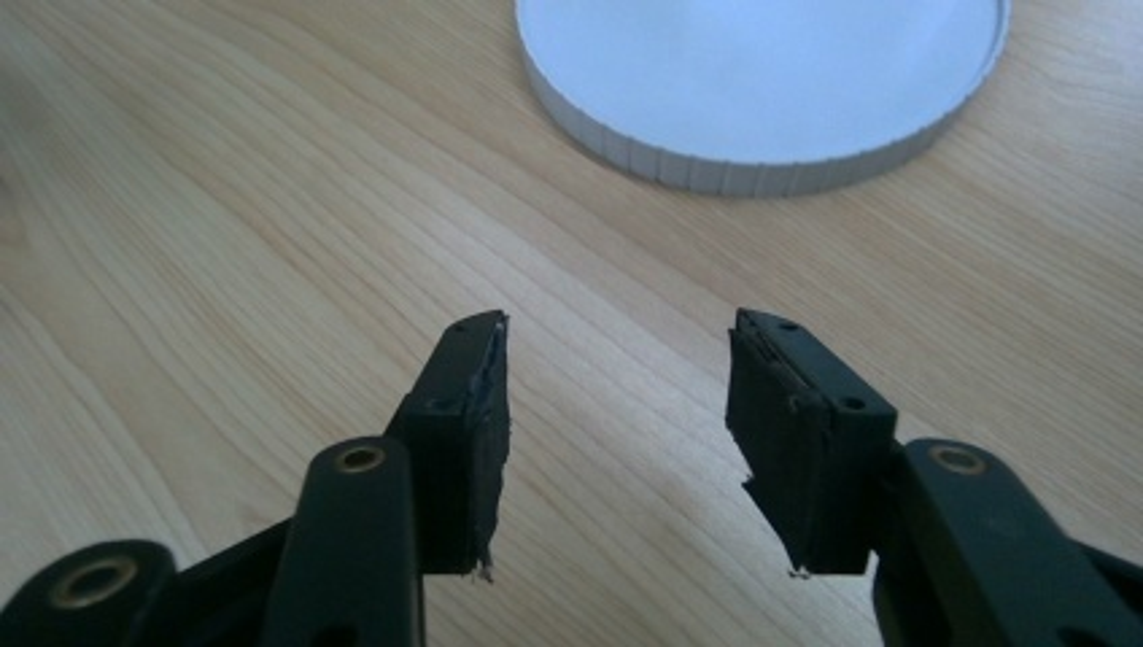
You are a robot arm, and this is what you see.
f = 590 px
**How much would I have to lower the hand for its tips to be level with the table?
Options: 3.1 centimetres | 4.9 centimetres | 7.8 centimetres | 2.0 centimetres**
4.9 centimetres

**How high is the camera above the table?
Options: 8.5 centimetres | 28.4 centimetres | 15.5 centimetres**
15.5 centimetres

